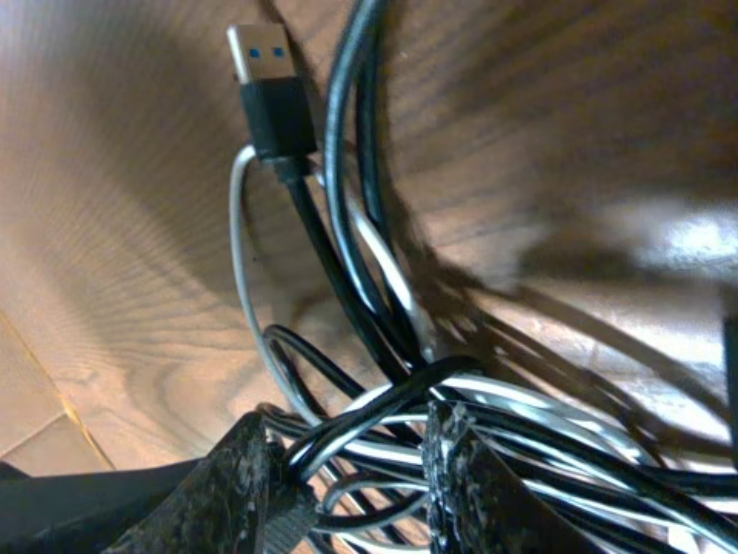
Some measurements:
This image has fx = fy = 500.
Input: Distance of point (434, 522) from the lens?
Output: around 9.2 cm
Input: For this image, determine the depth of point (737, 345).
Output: around 8.1 cm
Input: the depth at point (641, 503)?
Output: around 10.0 cm
